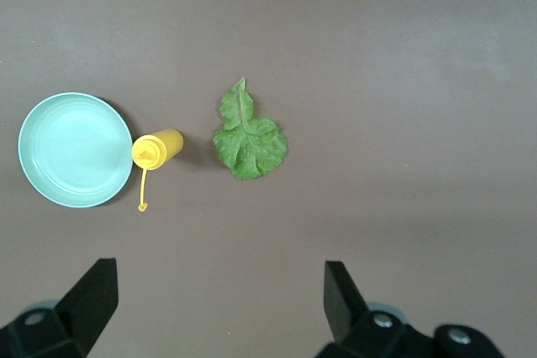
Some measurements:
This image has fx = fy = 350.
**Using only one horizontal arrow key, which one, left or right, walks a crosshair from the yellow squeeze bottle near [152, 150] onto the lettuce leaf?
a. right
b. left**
a.

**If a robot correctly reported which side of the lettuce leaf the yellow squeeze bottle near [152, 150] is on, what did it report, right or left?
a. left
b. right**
a.

